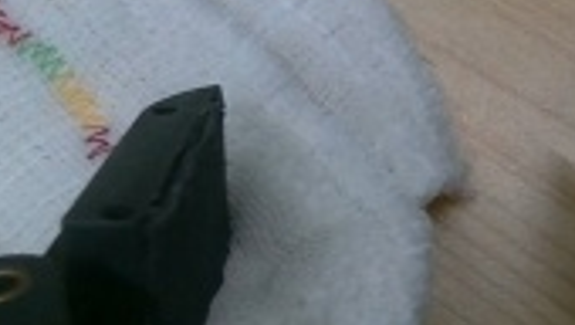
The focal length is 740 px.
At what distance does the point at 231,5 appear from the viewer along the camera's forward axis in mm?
119

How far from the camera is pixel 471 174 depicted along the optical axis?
0.364 ft

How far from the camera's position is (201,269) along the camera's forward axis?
81mm

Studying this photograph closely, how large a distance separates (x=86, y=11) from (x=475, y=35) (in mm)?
63

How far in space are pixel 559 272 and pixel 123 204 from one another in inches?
2.61

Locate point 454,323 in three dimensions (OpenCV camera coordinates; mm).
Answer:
(24, 22, 104)

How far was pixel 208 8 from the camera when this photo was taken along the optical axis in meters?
0.12

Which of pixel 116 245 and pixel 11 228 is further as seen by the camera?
pixel 11 228

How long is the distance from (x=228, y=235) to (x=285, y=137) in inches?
0.55

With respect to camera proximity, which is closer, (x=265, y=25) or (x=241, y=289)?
(x=241, y=289)

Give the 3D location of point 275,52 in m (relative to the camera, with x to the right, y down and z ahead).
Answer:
(-0.002, -0.017, 0.112)

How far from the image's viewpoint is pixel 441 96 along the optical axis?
11.5 centimetres

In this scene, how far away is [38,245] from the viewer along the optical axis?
95 millimetres

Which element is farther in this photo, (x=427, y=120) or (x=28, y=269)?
(x=427, y=120)

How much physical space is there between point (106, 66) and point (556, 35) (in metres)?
0.07

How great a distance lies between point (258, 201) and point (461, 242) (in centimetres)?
3.3

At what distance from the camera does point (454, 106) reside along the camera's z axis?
4.52 inches

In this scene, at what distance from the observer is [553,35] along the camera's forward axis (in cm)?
11.7

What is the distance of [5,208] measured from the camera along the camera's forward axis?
9.7cm

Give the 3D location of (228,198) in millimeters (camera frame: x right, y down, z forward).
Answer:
(-7, 4, 91)

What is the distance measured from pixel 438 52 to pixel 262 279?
0.05m

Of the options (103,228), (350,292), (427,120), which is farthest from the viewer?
(427,120)

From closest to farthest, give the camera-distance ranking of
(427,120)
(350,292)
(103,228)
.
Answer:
(103,228) → (350,292) → (427,120)
